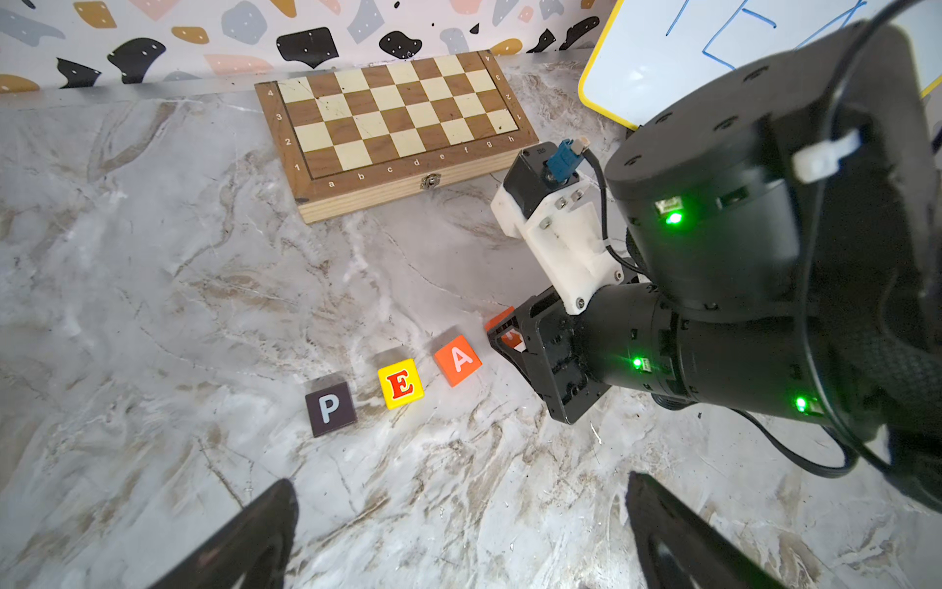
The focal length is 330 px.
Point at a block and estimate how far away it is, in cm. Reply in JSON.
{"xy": [400, 383], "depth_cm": 25.0}
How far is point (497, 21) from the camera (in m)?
0.400
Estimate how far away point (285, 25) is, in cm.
32.6
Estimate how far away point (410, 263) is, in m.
0.302
